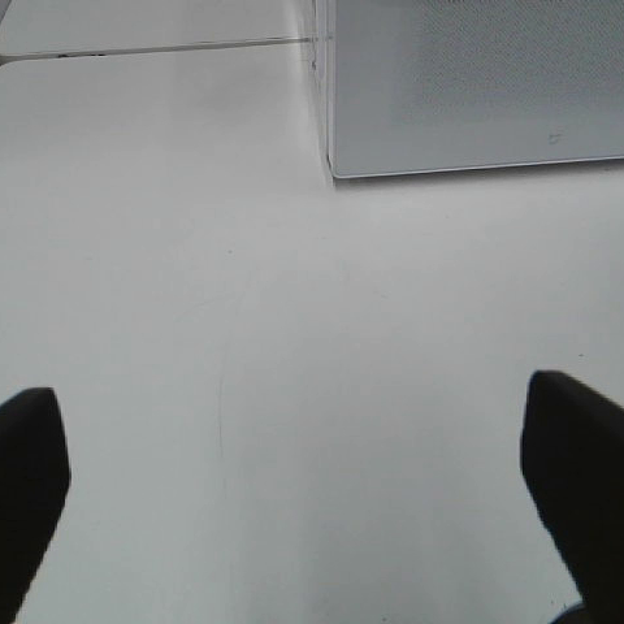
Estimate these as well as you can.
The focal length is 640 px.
Prompt: What left/right and up/down correction puts the microwave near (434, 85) dead ahead of the jaws? No need to be exact. Say it as you would aloud.
Response: One hundred six millimetres to the right, forty-one millimetres up.

Prompt: How far in the gripper's pointing direction does the microwave lie beyond the fingertips? No need to be exact. Say it as you would aloud.
Response: Three hundred eighty-three millimetres.

